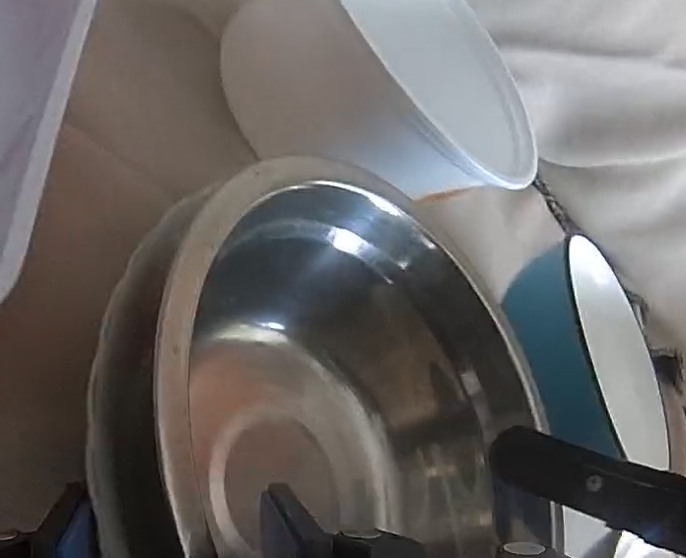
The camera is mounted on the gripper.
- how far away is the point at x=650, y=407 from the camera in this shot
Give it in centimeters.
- About 39.0 centimeters.
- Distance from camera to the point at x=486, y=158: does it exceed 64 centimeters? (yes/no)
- No.
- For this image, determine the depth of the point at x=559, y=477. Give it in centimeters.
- Maybe 19.2 centimeters.
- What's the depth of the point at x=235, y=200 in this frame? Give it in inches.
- About 6.1 inches.
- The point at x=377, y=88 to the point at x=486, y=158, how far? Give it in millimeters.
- Close to 92 millimeters.
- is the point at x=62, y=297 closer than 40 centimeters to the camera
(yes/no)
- Yes.
